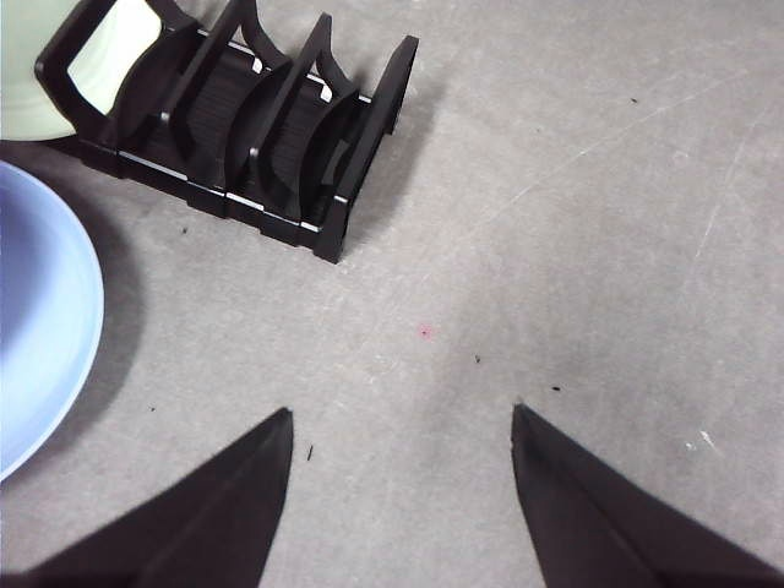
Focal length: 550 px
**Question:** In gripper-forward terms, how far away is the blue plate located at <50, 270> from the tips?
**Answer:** Around 181mm.

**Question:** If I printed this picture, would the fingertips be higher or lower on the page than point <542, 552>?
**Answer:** Higher.

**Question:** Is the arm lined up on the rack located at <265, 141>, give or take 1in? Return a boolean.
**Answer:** False

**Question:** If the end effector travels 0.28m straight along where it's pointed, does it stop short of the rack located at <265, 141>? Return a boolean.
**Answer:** False

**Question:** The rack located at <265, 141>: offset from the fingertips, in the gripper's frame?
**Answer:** Left: 70mm; up: 42mm; forward: 187mm.

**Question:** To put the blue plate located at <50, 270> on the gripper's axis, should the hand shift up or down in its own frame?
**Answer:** Down.

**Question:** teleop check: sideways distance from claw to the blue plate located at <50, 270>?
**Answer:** Left: 191mm.

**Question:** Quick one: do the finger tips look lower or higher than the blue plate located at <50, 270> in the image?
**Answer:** Lower.

